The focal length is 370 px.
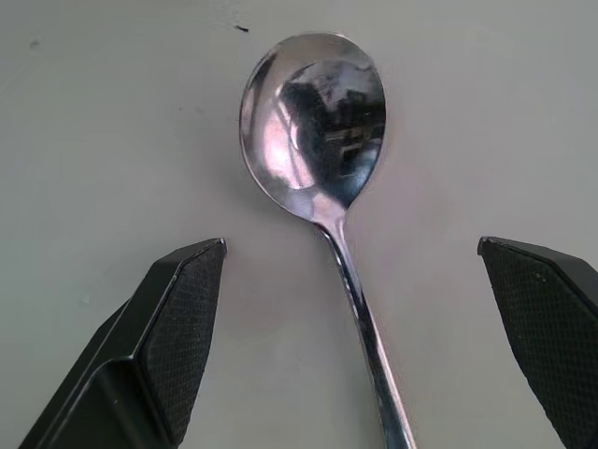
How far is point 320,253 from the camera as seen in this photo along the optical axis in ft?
0.366

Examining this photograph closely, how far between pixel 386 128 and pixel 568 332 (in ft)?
0.258

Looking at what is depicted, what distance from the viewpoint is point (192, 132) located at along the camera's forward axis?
11.1 centimetres

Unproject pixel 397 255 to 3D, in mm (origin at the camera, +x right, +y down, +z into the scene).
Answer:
(32, 10, 114)

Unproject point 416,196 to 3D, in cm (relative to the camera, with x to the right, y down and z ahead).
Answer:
(3.9, -0.9, 11.9)

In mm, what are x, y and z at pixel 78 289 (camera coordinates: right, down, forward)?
(-58, 18, 99)

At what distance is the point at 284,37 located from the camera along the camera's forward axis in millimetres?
121

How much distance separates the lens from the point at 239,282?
0.345 feet

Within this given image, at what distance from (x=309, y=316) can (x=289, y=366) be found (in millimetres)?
15

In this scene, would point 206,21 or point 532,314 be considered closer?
point 532,314

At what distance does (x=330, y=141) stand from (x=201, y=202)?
1.64 inches

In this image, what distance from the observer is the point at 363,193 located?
0.386ft

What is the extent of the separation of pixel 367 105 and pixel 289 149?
0.028 metres

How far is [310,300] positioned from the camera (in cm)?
10.8

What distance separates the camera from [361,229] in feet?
0.377

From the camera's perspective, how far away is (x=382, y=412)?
10.1 centimetres

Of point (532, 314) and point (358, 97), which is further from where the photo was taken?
point (358, 97)

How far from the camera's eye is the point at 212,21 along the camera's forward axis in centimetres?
11.7

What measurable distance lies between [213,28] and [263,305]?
0.288ft
